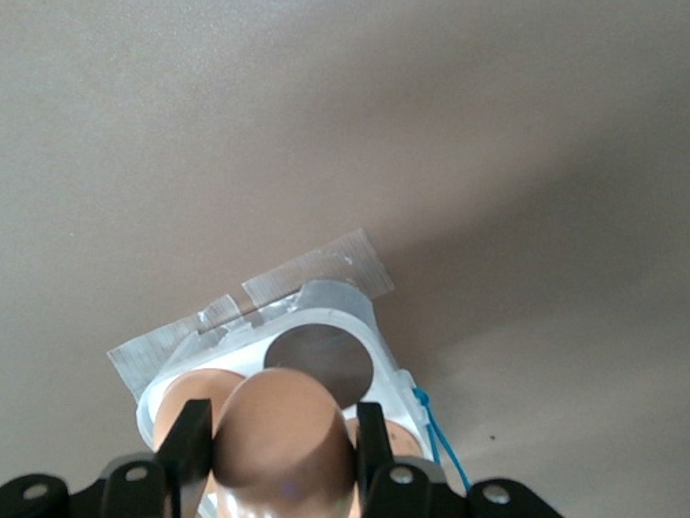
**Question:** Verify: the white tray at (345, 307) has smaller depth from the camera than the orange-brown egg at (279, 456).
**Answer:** no

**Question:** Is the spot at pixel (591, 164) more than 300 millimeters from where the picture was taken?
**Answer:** no

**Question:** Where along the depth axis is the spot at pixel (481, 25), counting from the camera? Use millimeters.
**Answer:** around 185 millimeters

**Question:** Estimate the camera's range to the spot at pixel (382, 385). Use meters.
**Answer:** around 0.198 meters

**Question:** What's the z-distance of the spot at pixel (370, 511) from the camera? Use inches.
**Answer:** around 4.1 inches

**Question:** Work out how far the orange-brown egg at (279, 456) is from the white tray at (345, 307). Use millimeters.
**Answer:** around 67 millimeters

